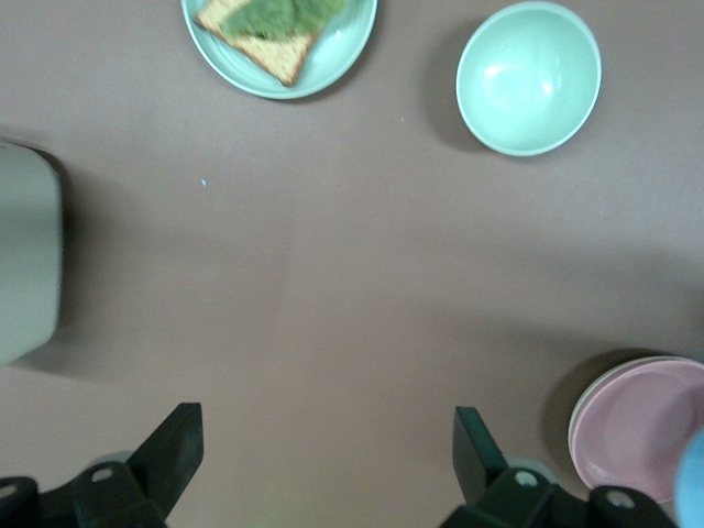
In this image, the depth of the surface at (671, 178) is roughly 46.3 centimetres.
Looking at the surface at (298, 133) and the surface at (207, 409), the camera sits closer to the surface at (298, 133).
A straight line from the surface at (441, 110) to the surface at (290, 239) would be 22.1 centimetres long.
